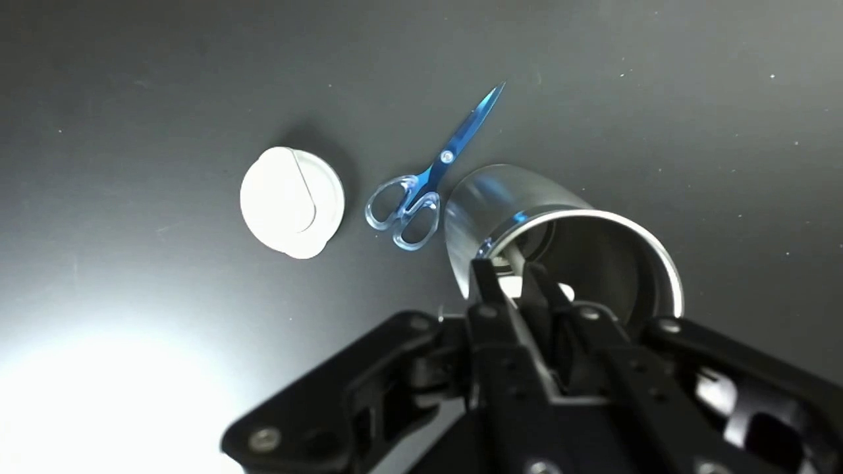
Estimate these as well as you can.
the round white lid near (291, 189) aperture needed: 8.8 centimetres
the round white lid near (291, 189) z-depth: 40.3 centimetres
